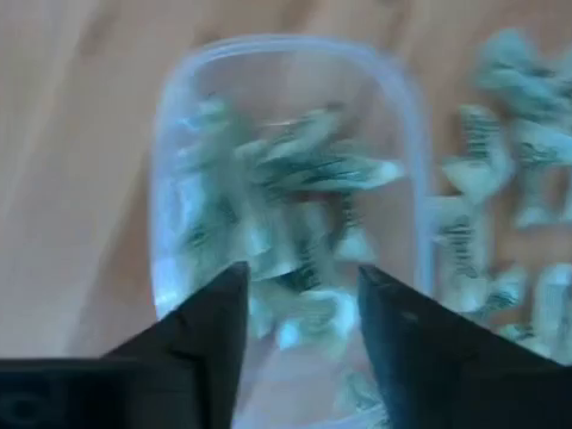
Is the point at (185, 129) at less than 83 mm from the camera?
no

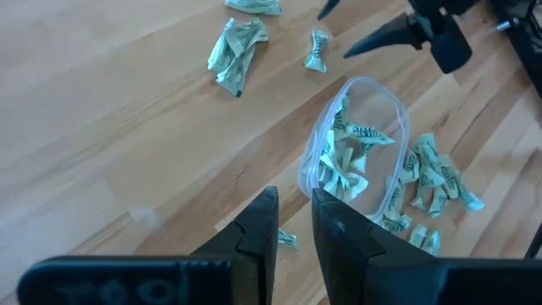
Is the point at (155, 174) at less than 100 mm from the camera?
no

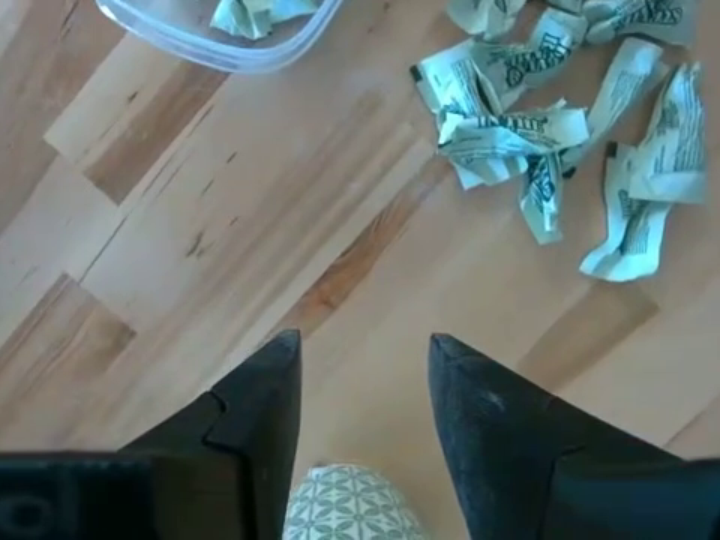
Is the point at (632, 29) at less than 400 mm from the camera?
yes

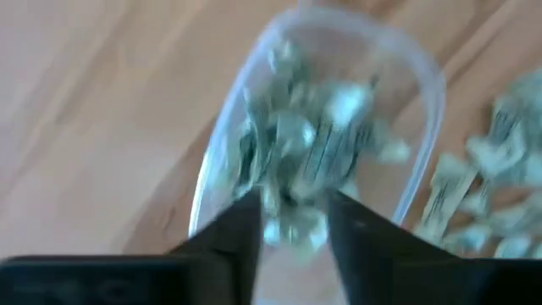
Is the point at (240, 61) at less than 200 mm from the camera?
yes

